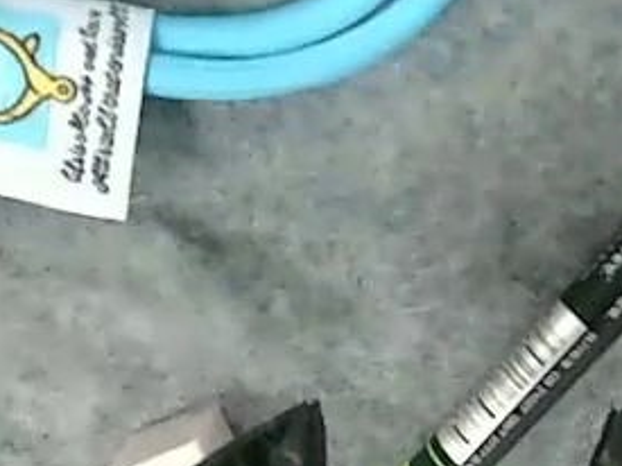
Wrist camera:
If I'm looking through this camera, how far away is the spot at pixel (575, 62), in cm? 14.4 centimeters
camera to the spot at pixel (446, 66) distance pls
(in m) 0.146 meters
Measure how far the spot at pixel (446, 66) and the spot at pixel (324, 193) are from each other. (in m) 0.026 meters
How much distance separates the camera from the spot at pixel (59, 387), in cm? 16.4 centimeters
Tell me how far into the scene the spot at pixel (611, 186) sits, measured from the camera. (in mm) 148 millimeters
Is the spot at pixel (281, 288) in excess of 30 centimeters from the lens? no
